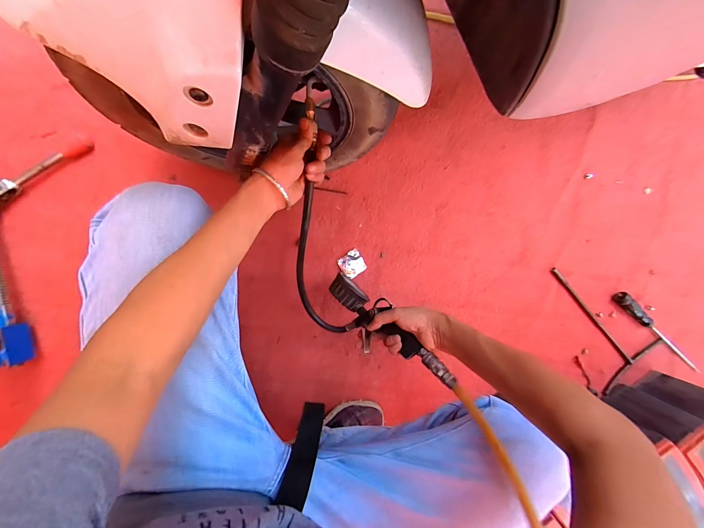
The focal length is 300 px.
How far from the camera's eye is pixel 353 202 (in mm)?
618

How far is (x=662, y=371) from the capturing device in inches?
26.73

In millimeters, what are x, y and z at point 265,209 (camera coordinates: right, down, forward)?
(-97, -62, 339)

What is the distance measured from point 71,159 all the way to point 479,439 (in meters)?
0.821

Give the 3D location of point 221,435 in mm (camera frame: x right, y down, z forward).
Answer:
(-148, 195, 342)

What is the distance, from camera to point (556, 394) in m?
0.274

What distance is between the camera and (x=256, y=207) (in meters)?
0.327

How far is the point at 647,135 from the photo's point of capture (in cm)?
69.1

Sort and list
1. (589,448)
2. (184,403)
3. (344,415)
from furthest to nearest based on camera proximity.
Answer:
(344,415)
(184,403)
(589,448)

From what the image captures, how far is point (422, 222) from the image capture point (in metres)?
0.635

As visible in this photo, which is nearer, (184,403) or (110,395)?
(110,395)

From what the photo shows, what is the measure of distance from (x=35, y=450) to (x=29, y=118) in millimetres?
708

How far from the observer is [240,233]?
12.34 inches

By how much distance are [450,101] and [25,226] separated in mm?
876

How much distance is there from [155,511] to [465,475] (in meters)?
0.328

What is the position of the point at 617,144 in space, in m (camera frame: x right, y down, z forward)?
(0.599, -0.270, 0.679)

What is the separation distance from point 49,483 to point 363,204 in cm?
55.2

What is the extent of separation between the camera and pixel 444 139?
0.627 meters

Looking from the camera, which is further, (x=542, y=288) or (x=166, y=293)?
(x=542, y=288)

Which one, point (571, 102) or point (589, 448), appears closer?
point (589, 448)

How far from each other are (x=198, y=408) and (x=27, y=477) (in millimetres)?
191

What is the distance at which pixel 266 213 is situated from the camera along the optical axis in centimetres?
34.3

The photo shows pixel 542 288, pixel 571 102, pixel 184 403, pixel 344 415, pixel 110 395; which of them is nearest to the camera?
pixel 110 395
